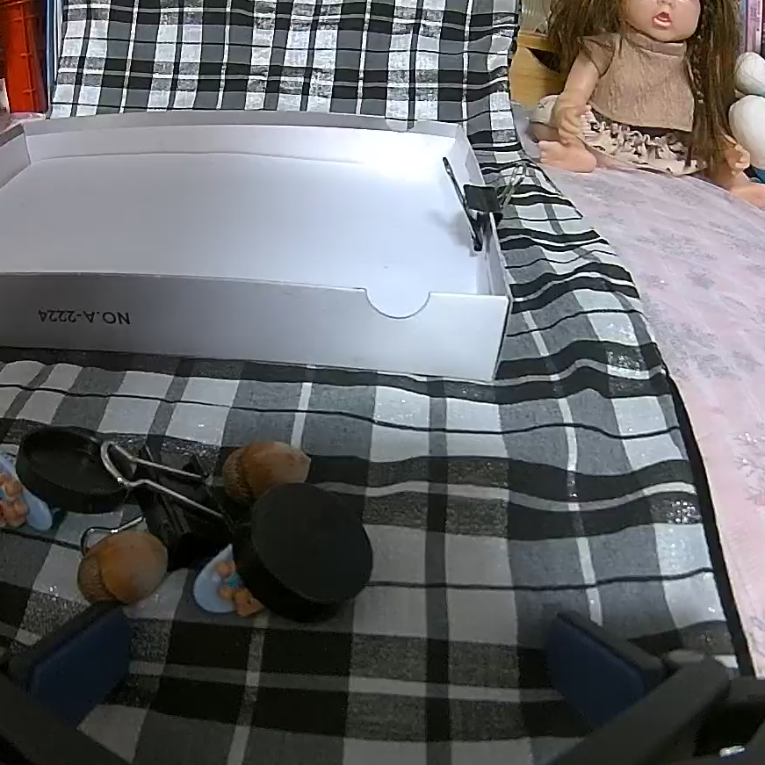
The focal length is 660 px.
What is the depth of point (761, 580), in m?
0.17
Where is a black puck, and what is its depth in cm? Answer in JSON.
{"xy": [301, 550], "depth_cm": 15.1}
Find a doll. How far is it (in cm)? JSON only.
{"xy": [639, 48], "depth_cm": 40.0}
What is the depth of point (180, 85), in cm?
47.0
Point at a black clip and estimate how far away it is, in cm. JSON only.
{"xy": [166, 483], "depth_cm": 16.9}
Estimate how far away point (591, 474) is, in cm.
19.4
